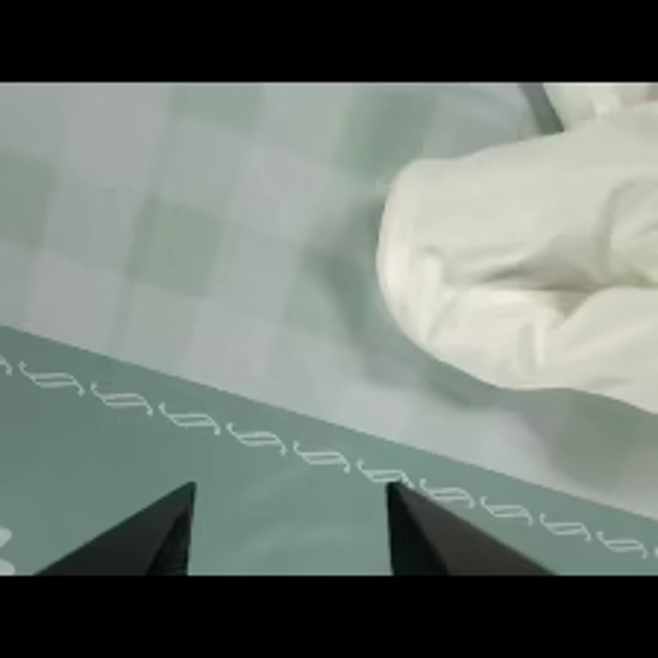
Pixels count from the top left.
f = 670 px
depth of the point at (54,189): 32 centimetres
the point at (600,527) depth (from camera): 39 centimetres
the point at (30,389) z-depth: 34 centimetres
distance between the point at (227,477) and the point at (227,318): 9 centimetres
the point at (227,318) depth estimate: 34 centimetres
